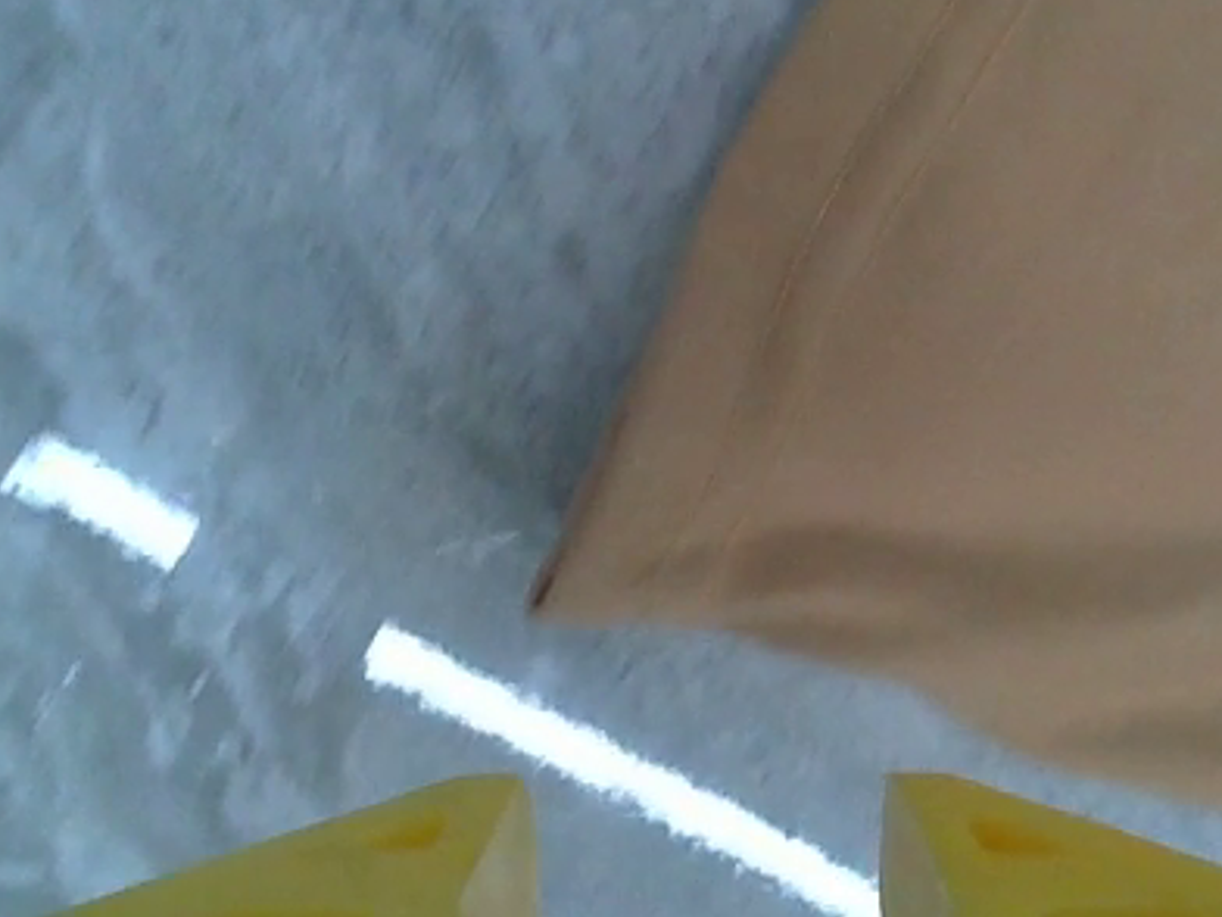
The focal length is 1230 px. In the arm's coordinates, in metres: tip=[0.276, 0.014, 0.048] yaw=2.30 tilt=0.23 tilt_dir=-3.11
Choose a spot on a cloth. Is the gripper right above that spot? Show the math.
Cloth: at (1154, 372)
Spot straight below the gripper: (654, 627)
Error right in the picture ≈ 0.052 m
Error up in the picture ≈ 0.026 m
Picture right, in the arm's axes = (cos(yaw), sin(yaw)) = (cos(2.30), sin(2.30)) = (-0.666, 0.746)
Picture up, in the arm's axes = (-sin(yaw), cos(yaw)) = (-0.746, -0.666)
Move = error right * picture right + error up * picture up = 0.052 * (-0.666, 0.746) + 0.026 * (-0.746, -0.666) = (-0.054, 0.021) m
New position = tip + move = (0.276, 0.014) + (-0.054, 0.021) = (0.222, 0.035) m
Distance to move = sqrt((-0.054)^2 + 0.021^2) = 0.058 m
Lined up (within 0.02 m)? 0.058 >= 0.02, so no
